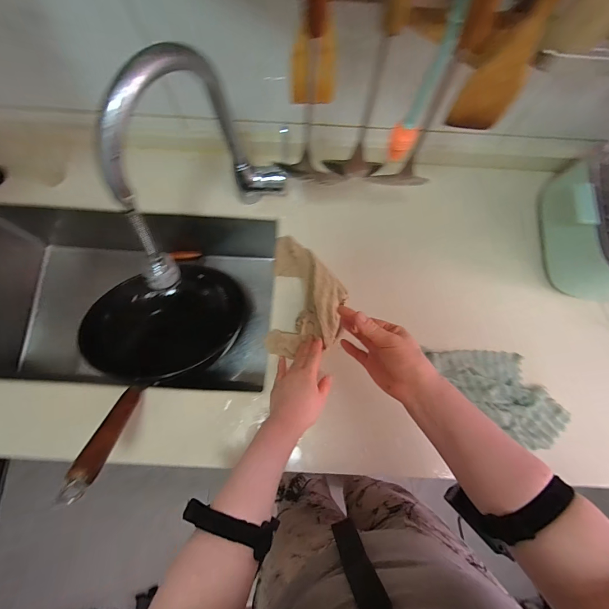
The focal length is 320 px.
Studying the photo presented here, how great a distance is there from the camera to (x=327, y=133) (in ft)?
1.96

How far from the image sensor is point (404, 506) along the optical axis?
2.209 ft

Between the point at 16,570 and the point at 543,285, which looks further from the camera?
the point at 16,570

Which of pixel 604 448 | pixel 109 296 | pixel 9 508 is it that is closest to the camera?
pixel 109 296

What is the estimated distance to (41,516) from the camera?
51.28 inches

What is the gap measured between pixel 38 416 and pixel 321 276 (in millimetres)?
876

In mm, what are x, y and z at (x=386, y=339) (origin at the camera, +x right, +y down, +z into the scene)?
(101, 43, 396)

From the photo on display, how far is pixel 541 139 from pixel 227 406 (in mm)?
757

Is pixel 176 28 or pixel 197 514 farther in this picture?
pixel 176 28

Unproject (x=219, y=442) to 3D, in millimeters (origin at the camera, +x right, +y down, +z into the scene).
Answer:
(-145, 236, 547)

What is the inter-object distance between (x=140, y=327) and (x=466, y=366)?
65.2cm

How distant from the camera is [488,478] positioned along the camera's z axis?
1.065 ft

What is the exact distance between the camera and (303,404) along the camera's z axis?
18.21 inches

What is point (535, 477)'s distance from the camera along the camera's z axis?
313mm

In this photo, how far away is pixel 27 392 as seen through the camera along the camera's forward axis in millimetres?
827

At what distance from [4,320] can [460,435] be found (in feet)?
3.19

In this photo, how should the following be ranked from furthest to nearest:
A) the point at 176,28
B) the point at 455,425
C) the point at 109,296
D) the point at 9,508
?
the point at 9,508, the point at 109,296, the point at 176,28, the point at 455,425

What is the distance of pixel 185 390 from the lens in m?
0.56

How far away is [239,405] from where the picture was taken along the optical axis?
55.4 centimetres

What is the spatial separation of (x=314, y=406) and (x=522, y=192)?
58.7cm

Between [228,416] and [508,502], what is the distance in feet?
1.34

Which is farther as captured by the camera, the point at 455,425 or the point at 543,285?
the point at 543,285

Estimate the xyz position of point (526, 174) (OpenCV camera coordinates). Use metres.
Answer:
(0.439, -0.258, 0.634)
